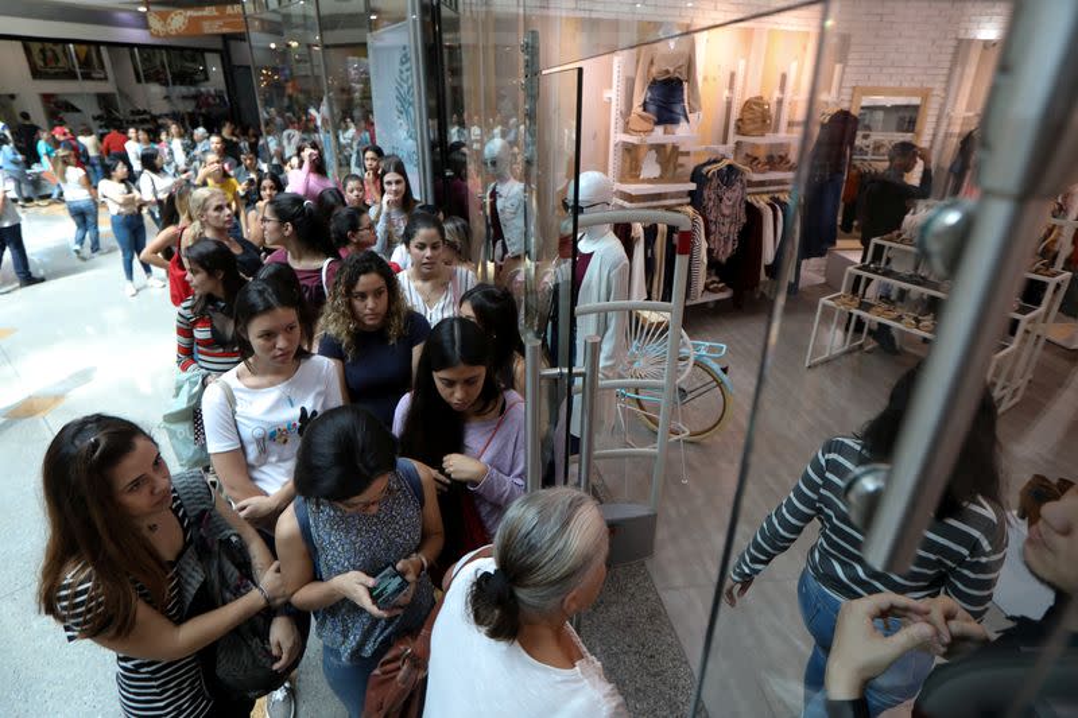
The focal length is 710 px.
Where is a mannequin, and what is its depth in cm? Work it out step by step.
Location: (598, 287)
Edge pixels: (598, 174), (598, 425)
Span in pixels = 425 - 174 = 251 px
Real span ≈ 131.0 cm
Depth = focal length × real span / span in pixels = 710 × 131.0 / 251 = 370.6 cm
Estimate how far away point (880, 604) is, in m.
1.386
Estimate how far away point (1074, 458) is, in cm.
124.1
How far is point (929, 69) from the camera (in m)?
1.226
